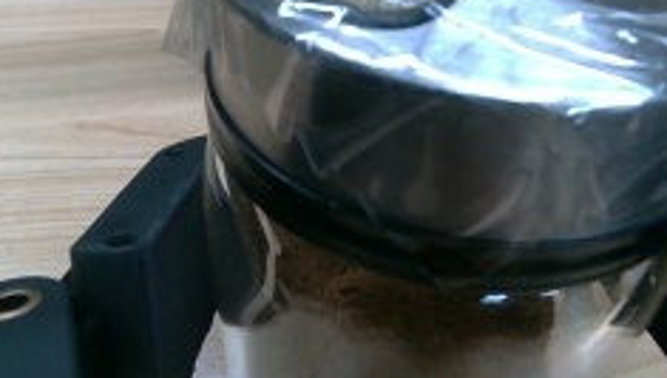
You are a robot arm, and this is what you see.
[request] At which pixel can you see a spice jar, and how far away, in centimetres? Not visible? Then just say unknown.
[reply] (464,171), 6.0cm
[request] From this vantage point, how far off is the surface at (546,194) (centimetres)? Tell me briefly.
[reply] I'd say 6.1cm.
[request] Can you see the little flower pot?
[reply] no
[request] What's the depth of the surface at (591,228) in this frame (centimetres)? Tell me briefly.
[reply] Around 6.4cm.
